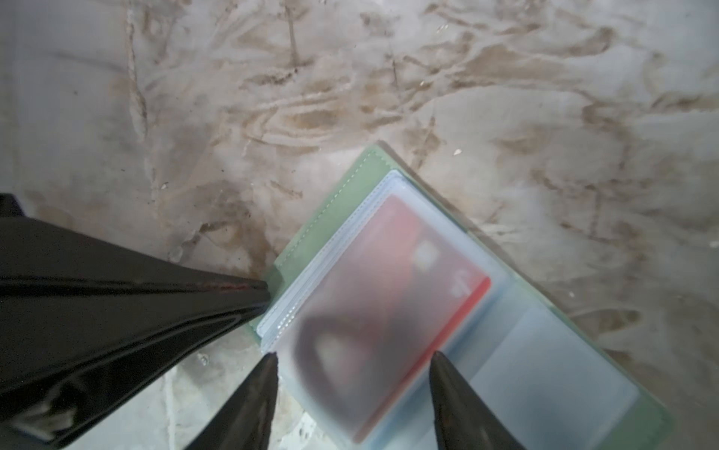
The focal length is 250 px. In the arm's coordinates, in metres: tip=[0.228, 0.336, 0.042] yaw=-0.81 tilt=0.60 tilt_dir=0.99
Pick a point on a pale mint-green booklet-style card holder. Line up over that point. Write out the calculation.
Pale mint-green booklet-style card holder: pixel (388, 286)
Where the gripper would land: (357, 349)
Gap right in the picture ≈ 0.014 m
Gap up in the picture ≈ 0.025 m
Picture right, in the arm's axes = (cos(yaw), sin(yaw)) = (cos(-0.81), sin(-0.81)) = (0.689, -0.724)
Picture up, in the arm's axes = (-sin(yaw), cos(yaw)) = (0.724, 0.689)
Move = gap right · picture right + gap up · picture up = 0.014 · (0.689, -0.724) + 0.025 · (0.724, 0.689) = (0.028, 0.007) m
Goal = tip + move = (0.228, 0.336) + (0.028, 0.007) = (0.256, 0.343) m
Distance to move = √(0.028² + 0.007²) = 0.029 m
Already lined up (within 0.02 m)? 0.029 ≥ 0.02, so no
